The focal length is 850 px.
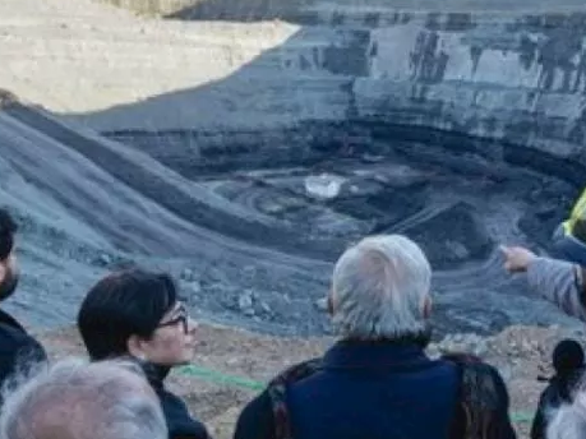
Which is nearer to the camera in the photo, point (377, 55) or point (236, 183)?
point (236, 183)

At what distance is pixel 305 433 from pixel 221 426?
4.67 meters

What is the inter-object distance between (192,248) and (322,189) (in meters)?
11.3

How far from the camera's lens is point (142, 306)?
2.67m

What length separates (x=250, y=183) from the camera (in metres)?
33.6

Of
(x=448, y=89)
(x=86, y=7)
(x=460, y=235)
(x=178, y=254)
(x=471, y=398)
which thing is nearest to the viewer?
(x=471, y=398)

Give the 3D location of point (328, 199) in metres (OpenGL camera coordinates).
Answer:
(1.36, 0.70, -30.89)

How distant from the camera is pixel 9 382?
8.51ft

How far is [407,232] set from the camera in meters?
25.0

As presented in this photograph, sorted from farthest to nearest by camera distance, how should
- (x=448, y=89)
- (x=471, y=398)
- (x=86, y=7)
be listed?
(x=86, y=7) → (x=448, y=89) → (x=471, y=398)

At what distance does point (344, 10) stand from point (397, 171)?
660 inches

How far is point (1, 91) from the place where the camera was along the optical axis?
96.4 feet

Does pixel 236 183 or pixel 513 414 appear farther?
pixel 236 183

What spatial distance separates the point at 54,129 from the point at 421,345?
2630 centimetres

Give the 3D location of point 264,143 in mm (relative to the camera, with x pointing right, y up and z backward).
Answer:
(-1125, 3430, -39553)

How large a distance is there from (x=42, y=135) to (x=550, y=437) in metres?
25.5

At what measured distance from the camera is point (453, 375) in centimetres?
225

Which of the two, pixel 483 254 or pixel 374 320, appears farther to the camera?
pixel 483 254

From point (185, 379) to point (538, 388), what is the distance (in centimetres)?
329

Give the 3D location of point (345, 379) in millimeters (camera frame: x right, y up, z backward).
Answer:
(142, -420, -2237)

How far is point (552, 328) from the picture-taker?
10.0 meters

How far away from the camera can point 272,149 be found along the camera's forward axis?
39.4m

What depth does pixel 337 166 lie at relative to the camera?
3747 centimetres
